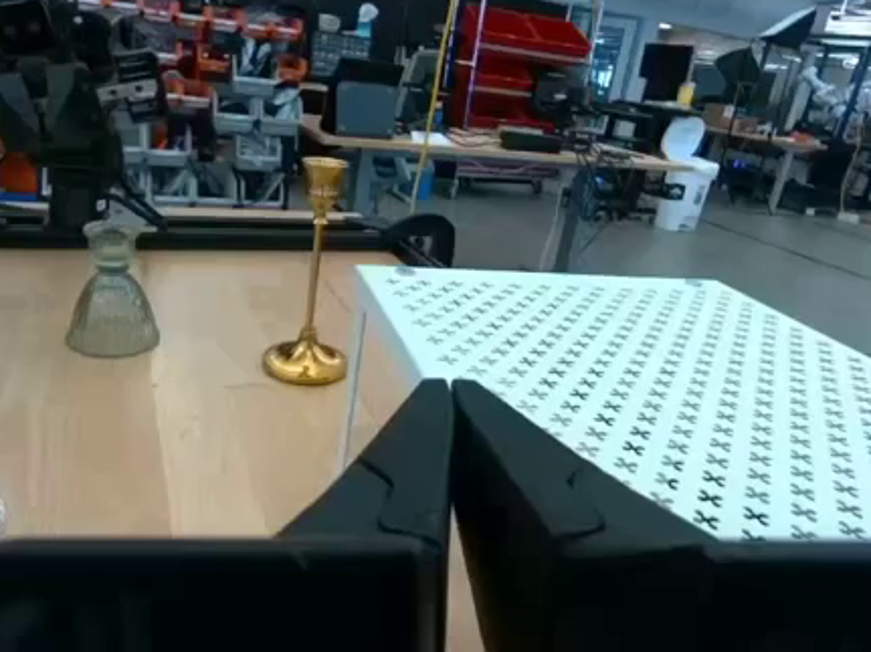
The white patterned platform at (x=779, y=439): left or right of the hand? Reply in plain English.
The lateral correction needed for the white patterned platform at (x=779, y=439) is to the right.
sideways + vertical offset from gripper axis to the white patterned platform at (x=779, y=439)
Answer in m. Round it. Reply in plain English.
Aligning the claw with the white patterned platform at (x=779, y=439) in the end effector's frame takes 0.12 meters right and 0.07 meters down.
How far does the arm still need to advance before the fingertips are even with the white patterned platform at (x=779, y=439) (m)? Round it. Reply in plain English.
The forward offset of the white patterned platform at (x=779, y=439) from the gripper's fingertips along the tool axis is 0.09 meters.
